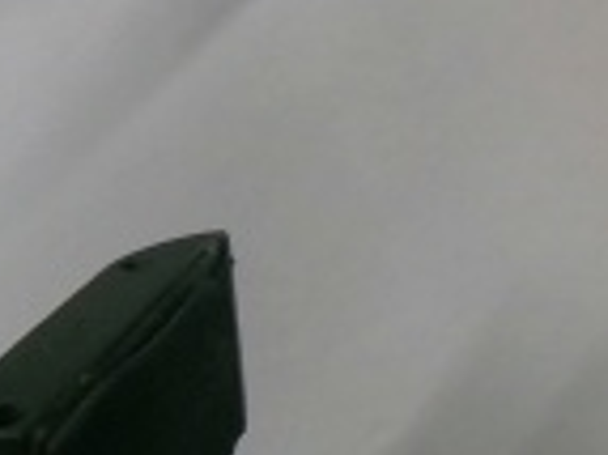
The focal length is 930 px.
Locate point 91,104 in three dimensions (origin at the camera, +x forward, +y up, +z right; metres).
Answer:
(0.188, 0.023, -0.039)

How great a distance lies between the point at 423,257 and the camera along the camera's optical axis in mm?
156

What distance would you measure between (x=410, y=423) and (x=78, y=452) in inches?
3.19

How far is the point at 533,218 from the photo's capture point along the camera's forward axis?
0.15 meters

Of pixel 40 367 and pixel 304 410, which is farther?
pixel 304 410

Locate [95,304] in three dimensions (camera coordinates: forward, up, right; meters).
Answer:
(0.084, -0.006, -0.017)

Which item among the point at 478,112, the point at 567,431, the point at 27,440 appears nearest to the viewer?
the point at 27,440

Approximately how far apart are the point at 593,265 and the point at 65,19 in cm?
11.8

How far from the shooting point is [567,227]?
15.2 cm

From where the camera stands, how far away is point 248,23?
0.19 metres

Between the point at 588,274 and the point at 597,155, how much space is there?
0.076 feet

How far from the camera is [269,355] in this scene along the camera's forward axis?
0.15 meters

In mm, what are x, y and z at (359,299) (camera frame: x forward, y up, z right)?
(155, -12, 10)

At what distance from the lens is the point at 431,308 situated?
15.1 cm

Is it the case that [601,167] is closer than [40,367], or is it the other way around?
[40,367]

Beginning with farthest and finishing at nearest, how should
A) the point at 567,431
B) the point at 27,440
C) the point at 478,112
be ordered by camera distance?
the point at 478,112 > the point at 567,431 > the point at 27,440

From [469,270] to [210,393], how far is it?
0.07 meters

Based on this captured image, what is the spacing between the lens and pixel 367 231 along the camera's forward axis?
0.527 feet

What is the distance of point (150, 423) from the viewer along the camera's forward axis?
0.264 ft

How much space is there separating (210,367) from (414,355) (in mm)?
64

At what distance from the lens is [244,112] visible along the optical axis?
17.9cm
